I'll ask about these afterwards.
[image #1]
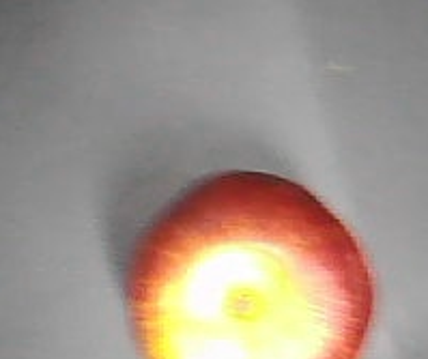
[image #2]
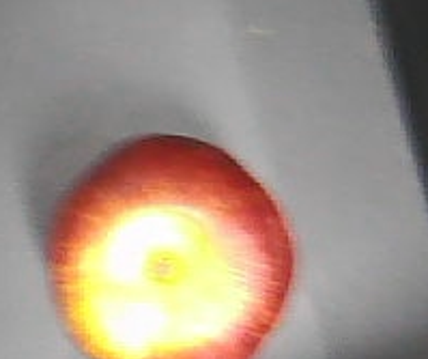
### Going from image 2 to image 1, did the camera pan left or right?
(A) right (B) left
B

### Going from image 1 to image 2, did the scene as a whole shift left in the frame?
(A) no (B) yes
B

